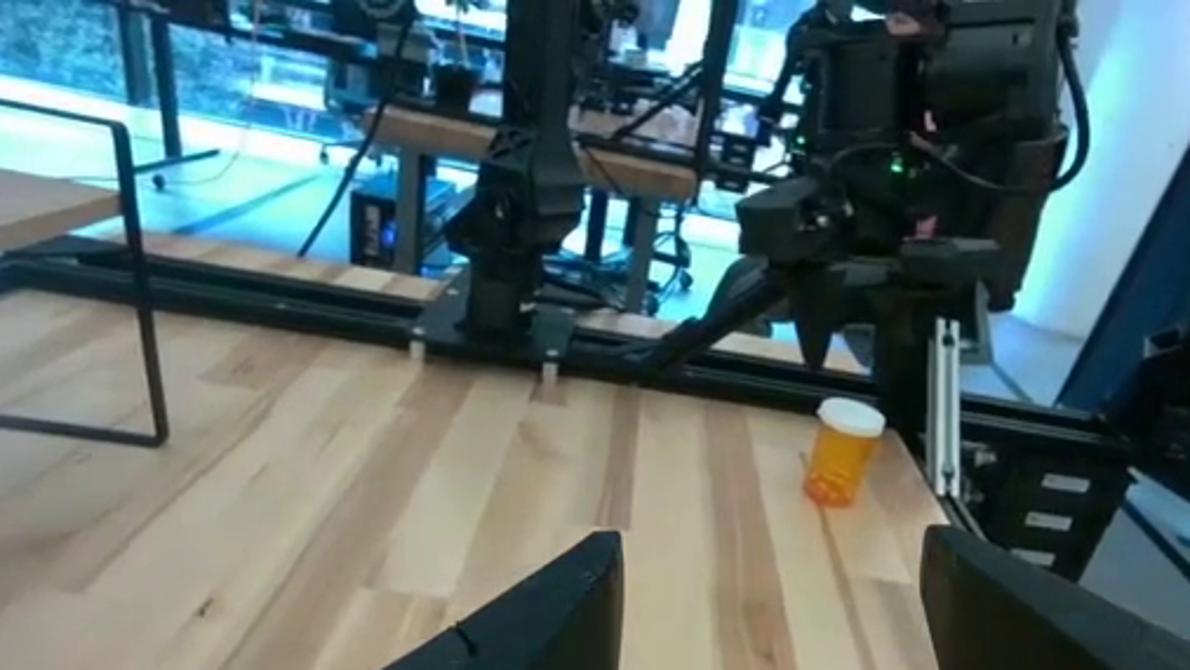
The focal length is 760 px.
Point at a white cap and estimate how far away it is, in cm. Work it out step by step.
Position in the image: (847, 414)
Opposite edges: (819, 409), (882, 425)
Size in pixels = sqrt((882 - 819)**2 + (425 - 409)**2) = 65 px
Real size ~ 4.5 cm
Depth = focal length * real size / size in pixels = 760 * 4.5 / 65 = 52.6 cm
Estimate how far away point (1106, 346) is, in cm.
308.5
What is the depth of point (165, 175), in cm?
344.9
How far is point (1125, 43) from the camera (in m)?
3.438
